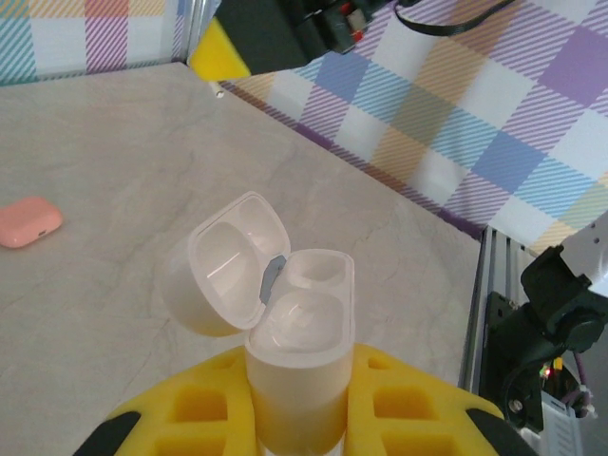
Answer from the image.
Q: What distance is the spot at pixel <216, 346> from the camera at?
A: 34.1 centimeters
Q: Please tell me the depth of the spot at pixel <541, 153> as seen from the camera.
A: 63.5 centimeters
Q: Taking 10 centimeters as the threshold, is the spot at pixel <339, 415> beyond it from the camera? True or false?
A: false
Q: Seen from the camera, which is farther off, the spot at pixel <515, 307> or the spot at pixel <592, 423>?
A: the spot at pixel <515, 307>
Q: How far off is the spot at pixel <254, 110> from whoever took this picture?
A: 74.3 centimeters
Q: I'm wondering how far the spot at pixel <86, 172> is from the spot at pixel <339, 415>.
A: 47.4 centimeters
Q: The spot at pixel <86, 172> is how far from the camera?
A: 45.0 centimeters
